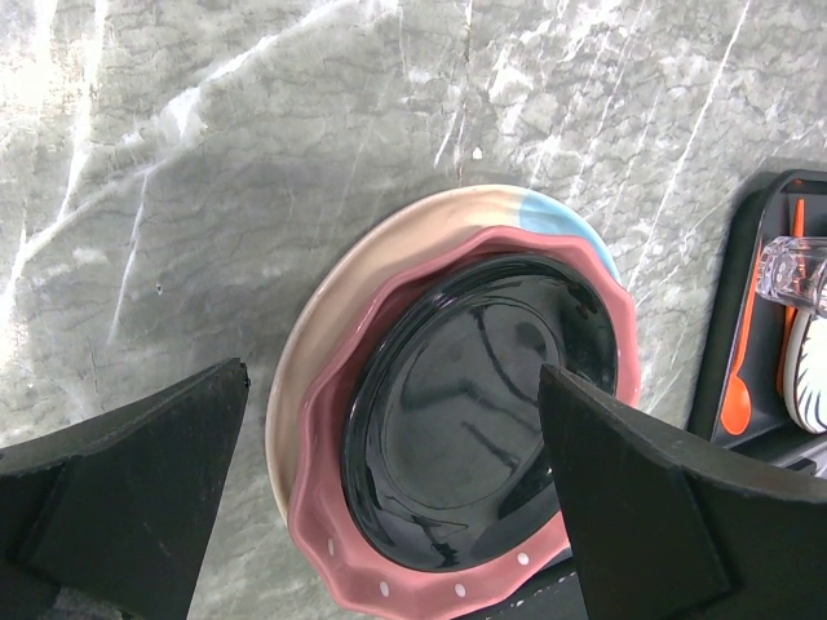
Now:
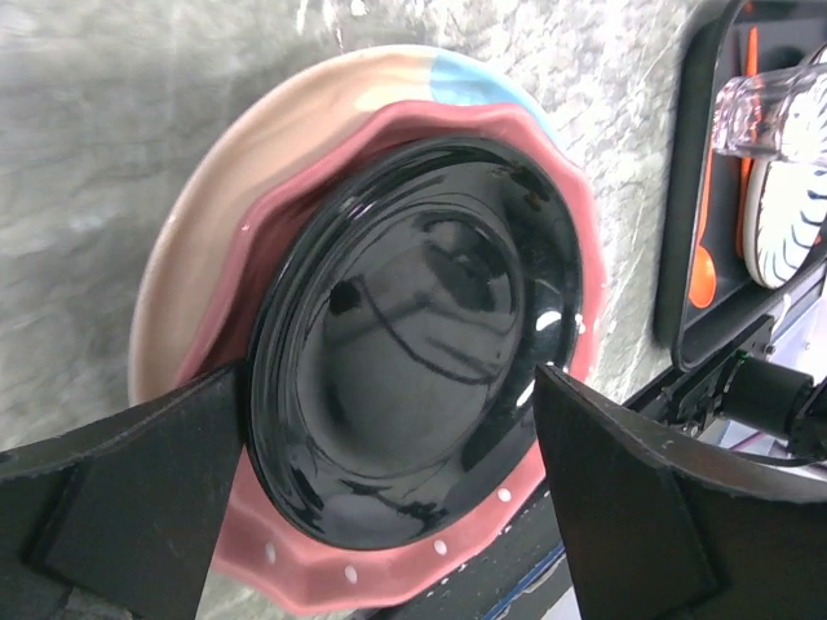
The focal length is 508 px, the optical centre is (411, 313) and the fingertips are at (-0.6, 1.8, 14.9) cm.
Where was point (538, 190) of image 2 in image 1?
[588, 303]
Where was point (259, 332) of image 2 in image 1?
[371, 367]
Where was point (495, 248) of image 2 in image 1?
[548, 342]
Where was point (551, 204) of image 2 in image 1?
[597, 315]
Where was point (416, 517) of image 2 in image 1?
[443, 555]
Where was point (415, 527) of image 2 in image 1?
[445, 559]
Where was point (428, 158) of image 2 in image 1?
[510, 267]
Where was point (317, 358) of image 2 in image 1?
[401, 397]
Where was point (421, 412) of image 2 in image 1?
[466, 464]
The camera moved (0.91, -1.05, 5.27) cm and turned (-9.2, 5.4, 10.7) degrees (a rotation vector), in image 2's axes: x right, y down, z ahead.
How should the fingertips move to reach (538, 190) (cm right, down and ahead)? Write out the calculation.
Match in image 1: (588, 303)
Lens distortion: small, but there's too little parallax to triangulate reliably
Depth ~ 17.9 cm
Right of the camera = (x - centre x) * depth / focal length = (538 - 411) * 17.9 / 508 = 4.5 cm
Down from the camera = (y - centre y) * depth / focal length = (190 - 313) * 17.9 / 508 = -4.3 cm
From the fingertips = (right, down, depth) - fingertips = (4.5, -4.3, 17.9) - (-0.6, 1.8, 14.9) = (5.1, -6.1, 3.0) cm
Is that point where the fingertips would close? no
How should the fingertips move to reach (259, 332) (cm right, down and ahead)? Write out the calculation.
Match in image 1: (371, 367)
Lens distortion: small
With the camera's turn undone = (371, 367) rotated by (9.2, -5.4, -10.7) degrees = (326, 297)
Parallax in x = 326 - 259 = 67 px
Pixels from centre = 326 - 411 = -85 px
Depth = (focal length * move right - pixels from centre * move ahead) / parallax = (508 * 0.91 - (-85) * 5.27) / 67 = (462.28 - (-447.95)) / 67 = 910.23 / 67 = 13.6 cm
Right of the camera = (x - centre x) * depth / focal length = (259 - 411) * 13.6 / 508 = -4.1 cm
Down from the camera = (y - centre y) * depth / focal length = (332 - 313) * 13.6 / 508 = 0.5 cm
From the fingertips = (right, down, depth) - fingertips = (-4.1, 0.5, 13.6) - (-0.6, 1.8, 14.9) = (-3.5, -1.3, -1.3) cm
Is that point where the fingertips would close? no
